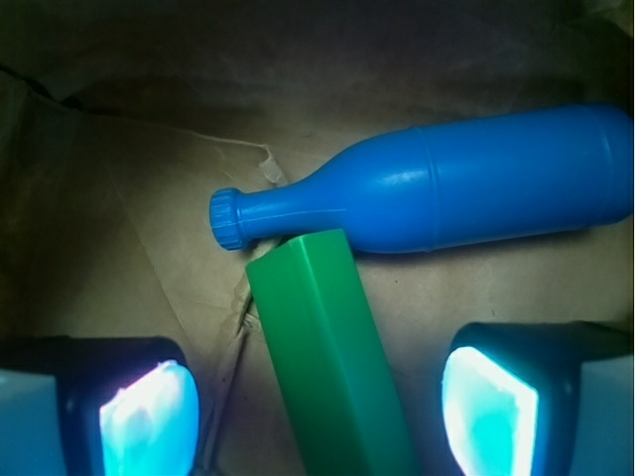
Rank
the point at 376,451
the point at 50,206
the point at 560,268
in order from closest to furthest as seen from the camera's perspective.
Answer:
the point at 376,451
the point at 560,268
the point at 50,206

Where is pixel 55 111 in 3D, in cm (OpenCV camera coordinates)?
(-9.2, -4.9, 11.5)

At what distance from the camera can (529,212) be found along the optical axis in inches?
2.88

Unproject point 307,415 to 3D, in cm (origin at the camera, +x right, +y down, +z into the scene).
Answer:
(0.1, 4.2, 7.8)

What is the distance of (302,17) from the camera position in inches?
3.41

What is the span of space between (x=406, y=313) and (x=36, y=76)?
134mm

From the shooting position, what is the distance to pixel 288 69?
3.98 inches

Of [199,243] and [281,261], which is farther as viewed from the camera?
[199,243]

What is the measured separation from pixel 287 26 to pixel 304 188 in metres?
0.048

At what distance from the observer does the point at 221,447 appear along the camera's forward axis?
97mm

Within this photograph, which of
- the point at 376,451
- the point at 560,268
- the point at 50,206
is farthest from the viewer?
the point at 50,206

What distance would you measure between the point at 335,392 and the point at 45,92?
0.414 feet

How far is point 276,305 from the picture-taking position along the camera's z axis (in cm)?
8.1

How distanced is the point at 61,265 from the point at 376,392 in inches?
4.47

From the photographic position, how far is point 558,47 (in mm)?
77

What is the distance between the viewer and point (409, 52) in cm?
8.9

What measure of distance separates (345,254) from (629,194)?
0.068m

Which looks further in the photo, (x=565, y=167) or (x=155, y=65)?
(x=155, y=65)

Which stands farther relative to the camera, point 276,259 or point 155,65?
point 155,65

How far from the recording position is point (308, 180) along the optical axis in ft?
0.278

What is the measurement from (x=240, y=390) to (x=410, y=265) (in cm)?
6.4

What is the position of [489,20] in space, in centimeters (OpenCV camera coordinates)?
(4.8, -5.7, 7.7)

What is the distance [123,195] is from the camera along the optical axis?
0.370ft
